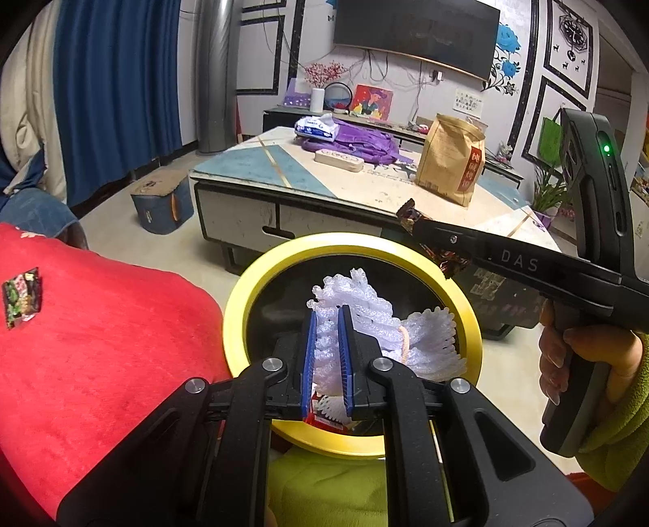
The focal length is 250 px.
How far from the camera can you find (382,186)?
2.268ft

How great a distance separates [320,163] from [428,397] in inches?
31.39

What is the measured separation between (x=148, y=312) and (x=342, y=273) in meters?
0.256

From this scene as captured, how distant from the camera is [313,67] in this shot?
4.994 feet

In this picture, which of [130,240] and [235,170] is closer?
[235,170]

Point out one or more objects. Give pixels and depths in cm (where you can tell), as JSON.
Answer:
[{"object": "white foam fruit net", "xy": [357, 304]}, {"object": "yellow-rimmed round bin", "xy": [243, 300], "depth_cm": 24.2}, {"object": "wrapper", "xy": [408, 213], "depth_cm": 19.0}]

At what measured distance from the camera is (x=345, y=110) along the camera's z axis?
1.733m

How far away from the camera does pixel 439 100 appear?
1509 millimetres

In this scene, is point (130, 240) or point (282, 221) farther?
point (130, 240)

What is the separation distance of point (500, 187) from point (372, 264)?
1031mm

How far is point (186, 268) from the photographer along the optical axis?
0.935 metres

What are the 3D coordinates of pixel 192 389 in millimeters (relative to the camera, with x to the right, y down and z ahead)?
(-41, 41, 62)

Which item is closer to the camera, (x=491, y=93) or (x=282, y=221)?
(x=282, y=221)

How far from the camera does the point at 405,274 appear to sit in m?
0.325

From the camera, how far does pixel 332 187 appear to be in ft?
2.118

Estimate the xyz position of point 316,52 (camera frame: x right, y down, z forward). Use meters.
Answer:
(-0.062, -1.688, 1.536)

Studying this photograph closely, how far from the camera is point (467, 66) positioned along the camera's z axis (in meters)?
1.199

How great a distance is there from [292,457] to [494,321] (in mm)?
782
